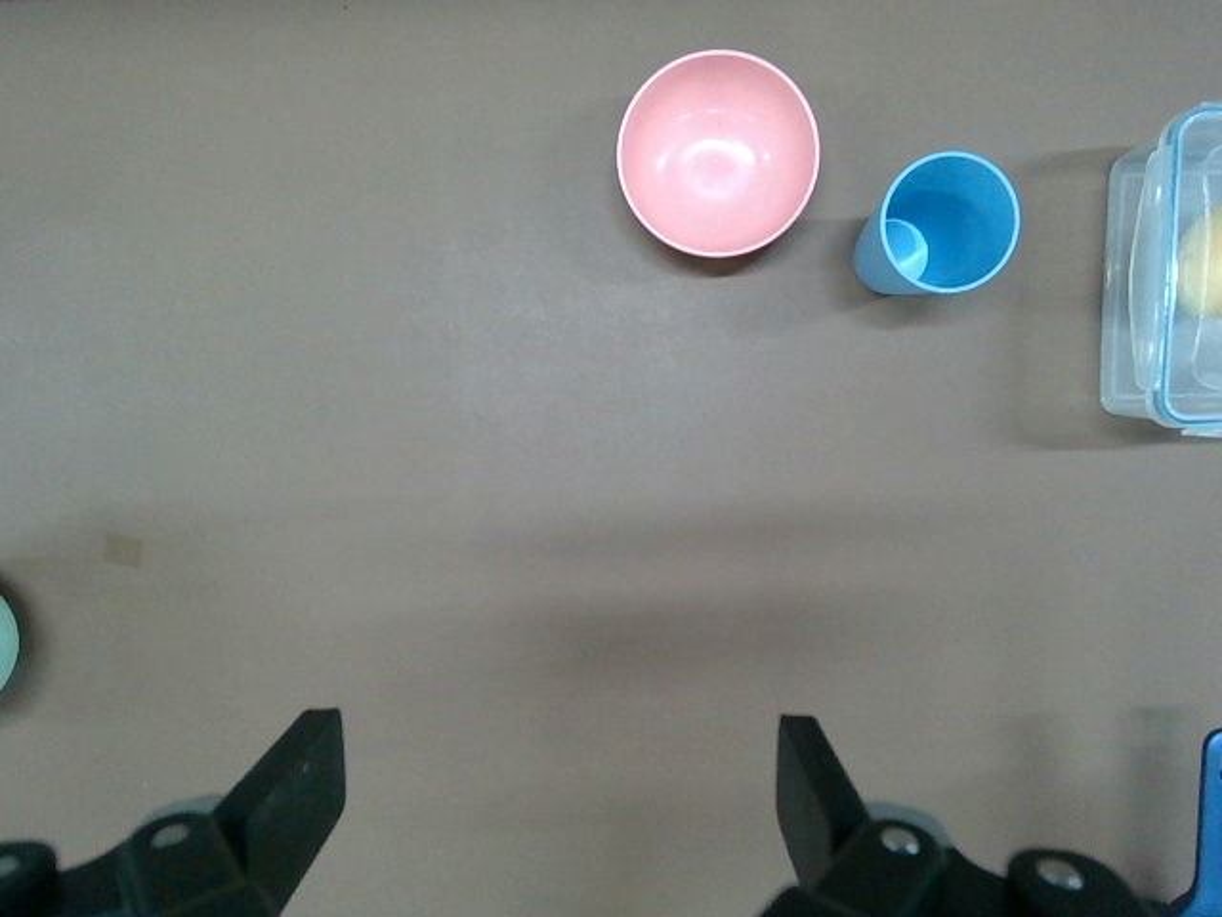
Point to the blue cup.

(940,226)

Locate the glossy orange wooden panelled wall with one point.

not found

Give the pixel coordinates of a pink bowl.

(718,153)

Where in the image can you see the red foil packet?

not found

